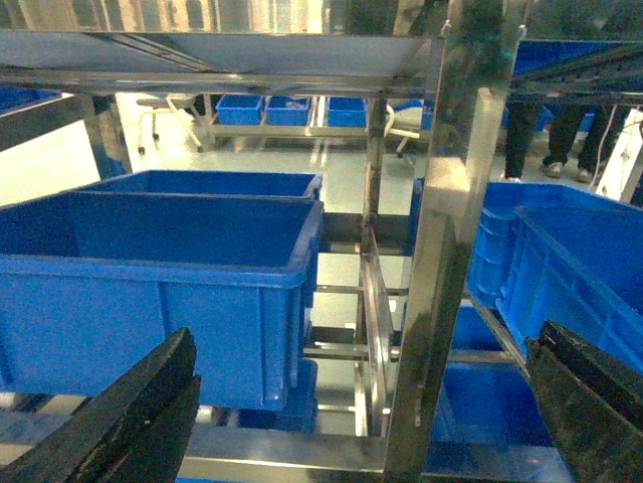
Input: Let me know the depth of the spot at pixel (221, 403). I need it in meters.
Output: 0.449 m
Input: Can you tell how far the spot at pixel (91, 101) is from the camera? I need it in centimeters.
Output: 96.2 cm
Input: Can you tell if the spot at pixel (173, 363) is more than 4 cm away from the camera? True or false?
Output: true
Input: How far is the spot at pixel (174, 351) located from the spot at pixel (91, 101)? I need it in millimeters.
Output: 1092 mm
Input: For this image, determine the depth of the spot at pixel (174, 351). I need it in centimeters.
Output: 8.7 cm
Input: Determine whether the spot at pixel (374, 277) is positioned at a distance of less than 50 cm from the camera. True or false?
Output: false
